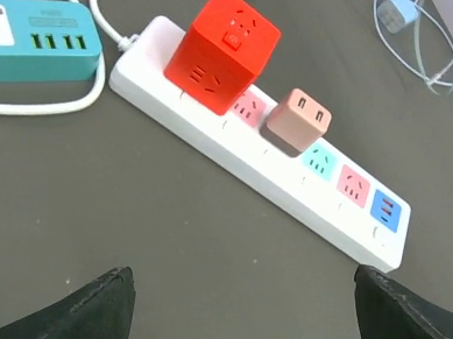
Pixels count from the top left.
Question: To push the white power strip at (320, 188) aside, should the gripper travel along the right or left part of the frame?
Answer: Right.

Question: Reading the image from right to left, which do you come to first, the white power strip at (320, 188) or the red block plug at (229, 42)?
Answer: The white power strip.

